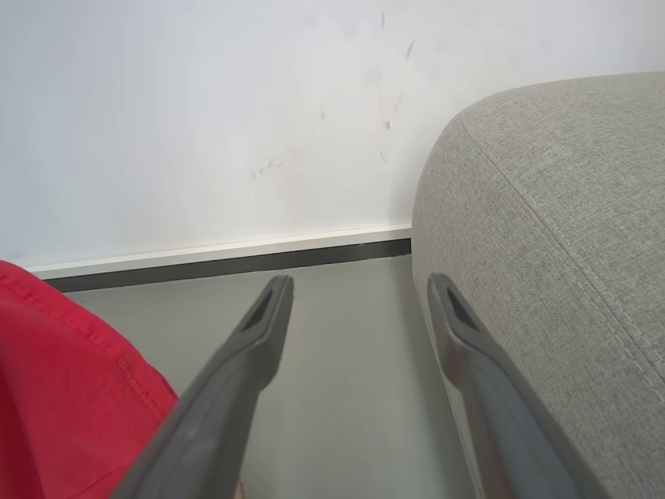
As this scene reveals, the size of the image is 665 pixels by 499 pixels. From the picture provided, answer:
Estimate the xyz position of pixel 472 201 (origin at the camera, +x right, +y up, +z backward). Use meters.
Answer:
(0.109, 0.038, -0.249)

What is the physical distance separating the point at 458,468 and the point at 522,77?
507 millimetres

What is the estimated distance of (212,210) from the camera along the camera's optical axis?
1.855 ft

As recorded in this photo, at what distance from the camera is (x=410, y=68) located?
1.417 ft

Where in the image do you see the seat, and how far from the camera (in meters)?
(621, 243), 0.147 meters

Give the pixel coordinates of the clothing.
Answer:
[32,374]

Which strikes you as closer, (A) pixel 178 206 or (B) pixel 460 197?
(B) pixel 460 197

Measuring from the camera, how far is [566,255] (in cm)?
16.4

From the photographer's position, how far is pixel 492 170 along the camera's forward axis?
0.789 feet

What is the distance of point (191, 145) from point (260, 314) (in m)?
0.468

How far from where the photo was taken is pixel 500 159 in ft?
0.786

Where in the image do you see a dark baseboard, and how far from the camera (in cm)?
(226, 267), 64.1 cm

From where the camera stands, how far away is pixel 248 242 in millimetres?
601

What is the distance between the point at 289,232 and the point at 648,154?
1.610 ft

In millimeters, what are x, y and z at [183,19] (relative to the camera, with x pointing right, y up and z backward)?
(-167, 261, -408)

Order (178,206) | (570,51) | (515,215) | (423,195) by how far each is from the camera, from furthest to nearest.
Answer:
(178,206) > (570,51) > (423,195) > (515,215)

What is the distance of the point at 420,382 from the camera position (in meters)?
0.442

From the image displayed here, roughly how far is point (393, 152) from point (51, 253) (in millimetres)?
610

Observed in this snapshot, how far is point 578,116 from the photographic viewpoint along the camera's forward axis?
22.9cm

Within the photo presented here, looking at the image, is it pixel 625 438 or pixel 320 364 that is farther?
pixel 320 364
